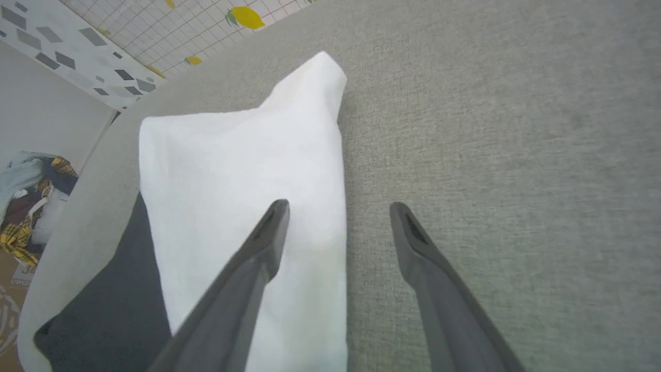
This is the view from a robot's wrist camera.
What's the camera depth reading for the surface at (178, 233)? 14.9 centimetres
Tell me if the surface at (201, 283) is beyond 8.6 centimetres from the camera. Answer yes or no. Yes
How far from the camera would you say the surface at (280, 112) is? 13.7 centimetres
